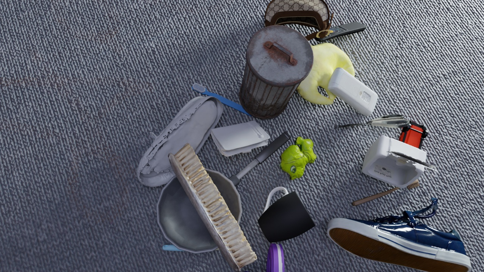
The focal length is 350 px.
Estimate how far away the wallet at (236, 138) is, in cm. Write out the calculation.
Edges: (215, 144), (267, 133)
Real size across the line of sight ≈ 12.0 cm
Size in the image = √((267 − 215)² + (144 − 133)²) = 53 px
Depth = focal length × real size ÷ size in the image = 350 × 12.0 ÷ 53 = 79.2 cm
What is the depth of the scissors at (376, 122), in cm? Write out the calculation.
Edges: (335, 126), (408, 125)
Real size across the line of sight ≈ 16.9 cm
Size in the image = √((408 − 335)² + (126 − 125)²) = 73 px
Depth = focal length × real size ÷ size in the image = 350 × 16.9 ÷ 73 = 81.0 cm
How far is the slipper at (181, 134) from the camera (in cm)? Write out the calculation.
Edges: (217, 99), (141, 183)
Real size across the line of sight ≈ 25.3 cm
Size in the image = √((217 − 141)² + (183 − 99)²) = 113 px
Depth = focal length × real size ÷ size in the image = 350 × 25.3 ÷ 113 = 78.4 cm
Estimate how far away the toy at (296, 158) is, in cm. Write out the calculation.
Edges: (312, 140), (282, 170)
Real size across the line of sight ≈ 9.6 cm
Size in the image = √((312 − 282)² + (170 − 140)²) = 42 px
Depth = focal length × real size ÷ size in the image = 350 × 9.6 ÷ 42 = 80.0 cm
